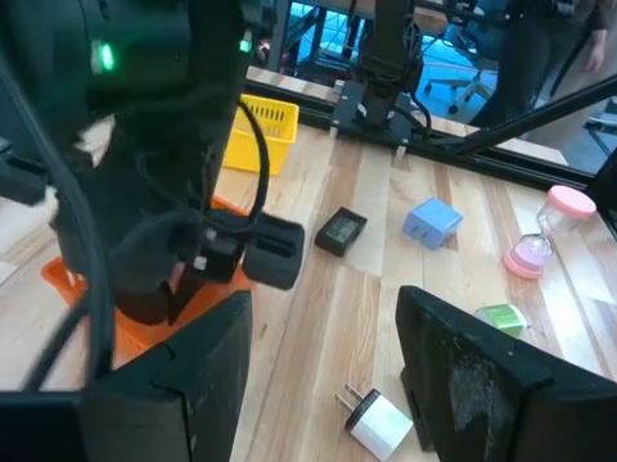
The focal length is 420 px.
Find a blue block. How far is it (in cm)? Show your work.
Pixel: (433, 220)
Edges: (412, 211), (451, 234)
Size in the image = √((451 - 412)² + (234 - 211)²) = 45 px
Real size ≈ 4.9 cm
Distance = focal length × real size / size in the image = 420 × 4.9 / 45 = 45.7 cm
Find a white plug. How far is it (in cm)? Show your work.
Pixel: (379, 425)
Edges: (353, 435), (386, 399)
Size in the image = √((386 - 353)² + (435 - 399)²) = 49 px
Real size ≈ 3.3 cm
Distance = focal length × real size / size in the image = 420 × 3.3 / 49 = 28.3 cm
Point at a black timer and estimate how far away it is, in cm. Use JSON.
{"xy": [336, 236], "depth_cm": 43.3}
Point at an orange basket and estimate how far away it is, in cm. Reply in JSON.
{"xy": [139, 335], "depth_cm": 25.7}
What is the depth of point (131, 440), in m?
0.042
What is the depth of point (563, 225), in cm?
41.5
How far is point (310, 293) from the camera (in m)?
0.387
